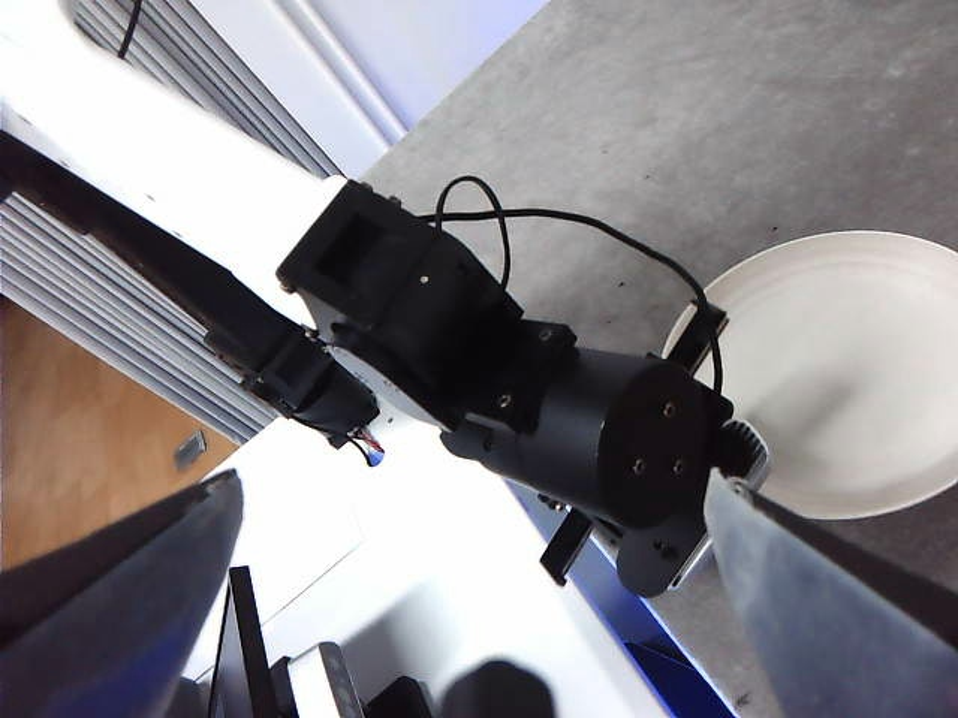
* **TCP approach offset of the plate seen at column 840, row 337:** 29.4 cm.
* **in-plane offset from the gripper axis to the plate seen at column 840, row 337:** 22.5 cm to the right, 7.3 cm down.
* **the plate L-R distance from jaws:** 22.5 cm to the right.
